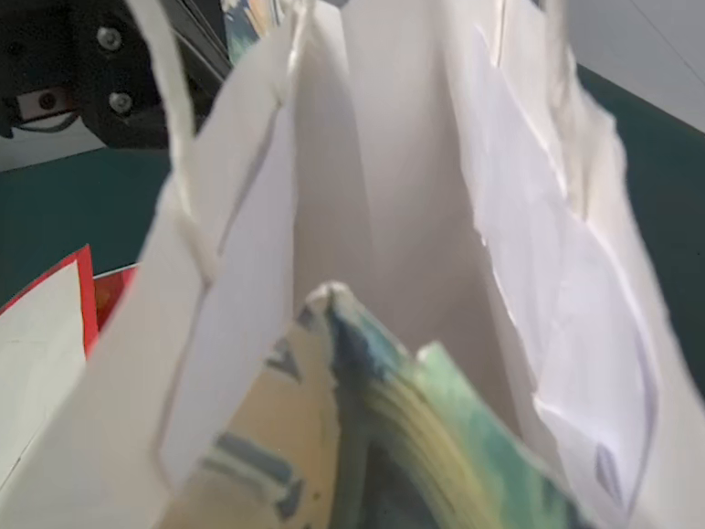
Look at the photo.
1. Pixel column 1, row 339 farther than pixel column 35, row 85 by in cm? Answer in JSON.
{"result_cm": 19.4}
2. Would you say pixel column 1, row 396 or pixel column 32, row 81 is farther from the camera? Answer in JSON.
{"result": "pixel column 1, row 396"}
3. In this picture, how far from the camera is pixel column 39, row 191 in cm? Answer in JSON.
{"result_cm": 67.1}
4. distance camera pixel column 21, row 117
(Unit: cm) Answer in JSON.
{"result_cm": 24.3}
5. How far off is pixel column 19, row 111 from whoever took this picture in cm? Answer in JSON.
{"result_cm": 24.2}
